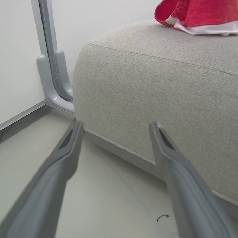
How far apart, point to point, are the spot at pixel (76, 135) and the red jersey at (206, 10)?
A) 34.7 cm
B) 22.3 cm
A) 34.7 cm
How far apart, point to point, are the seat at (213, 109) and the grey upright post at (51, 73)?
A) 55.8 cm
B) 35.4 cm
A) 55.8 cm
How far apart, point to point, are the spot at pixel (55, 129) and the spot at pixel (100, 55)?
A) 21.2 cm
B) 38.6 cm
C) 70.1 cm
B) 38.6 cm
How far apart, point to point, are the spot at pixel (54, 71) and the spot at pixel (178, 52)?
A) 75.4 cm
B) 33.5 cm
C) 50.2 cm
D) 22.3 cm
C) 50.2 cm
